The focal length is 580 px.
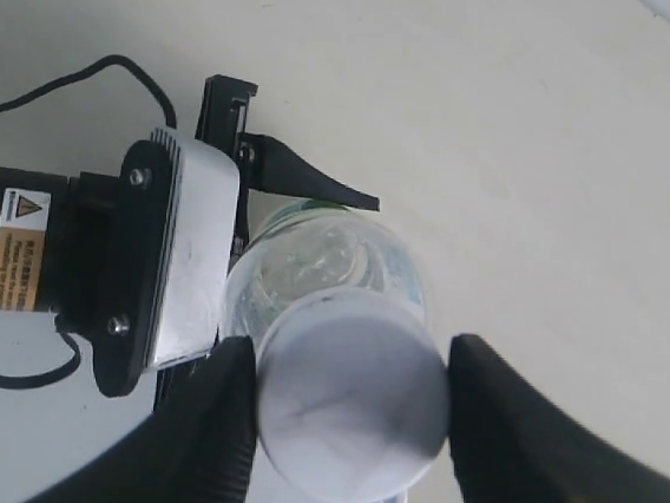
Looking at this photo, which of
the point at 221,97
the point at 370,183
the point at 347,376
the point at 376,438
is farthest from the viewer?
the point at 370,183

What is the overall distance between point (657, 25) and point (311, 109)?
229mm

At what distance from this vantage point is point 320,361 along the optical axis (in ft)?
0.346

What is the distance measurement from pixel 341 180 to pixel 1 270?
19.0 centimetres

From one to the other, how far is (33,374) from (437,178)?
25.5cm

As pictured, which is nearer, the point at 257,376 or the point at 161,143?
the point at 257,376

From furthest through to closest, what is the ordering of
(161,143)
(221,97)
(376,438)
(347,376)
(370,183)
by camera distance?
(370,183) > (221,97) > (161,143) > (347,376) > (376,438)

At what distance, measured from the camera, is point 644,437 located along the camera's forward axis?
0.341 metres

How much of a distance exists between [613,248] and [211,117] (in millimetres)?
250

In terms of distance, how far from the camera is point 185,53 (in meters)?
0.352

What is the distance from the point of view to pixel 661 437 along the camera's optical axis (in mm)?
342

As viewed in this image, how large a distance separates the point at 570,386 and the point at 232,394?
29.3 centimetres

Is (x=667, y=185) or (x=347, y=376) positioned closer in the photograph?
(x=347, y=376)

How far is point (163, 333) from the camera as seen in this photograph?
0.177 m

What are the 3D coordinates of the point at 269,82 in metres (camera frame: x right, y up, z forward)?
(-0.040, 0.104, 0.353)

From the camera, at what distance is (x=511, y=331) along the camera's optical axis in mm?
344

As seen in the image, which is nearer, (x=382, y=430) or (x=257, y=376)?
(x=382, y=430)

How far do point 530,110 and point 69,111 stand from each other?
0.280 m

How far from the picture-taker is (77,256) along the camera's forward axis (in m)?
0.219

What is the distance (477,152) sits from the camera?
354mm

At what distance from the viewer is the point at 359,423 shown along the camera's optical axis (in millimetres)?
103

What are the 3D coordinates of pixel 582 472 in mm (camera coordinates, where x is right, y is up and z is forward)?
(29, -26, 69)

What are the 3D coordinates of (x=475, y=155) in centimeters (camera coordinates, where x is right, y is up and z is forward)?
(8.7, 5.9, 35.4)
